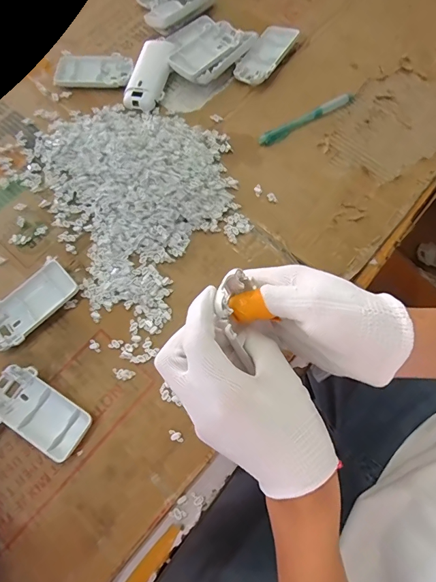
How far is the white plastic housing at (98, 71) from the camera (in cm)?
48.6
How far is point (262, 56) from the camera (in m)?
0.470
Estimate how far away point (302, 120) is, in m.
0.444
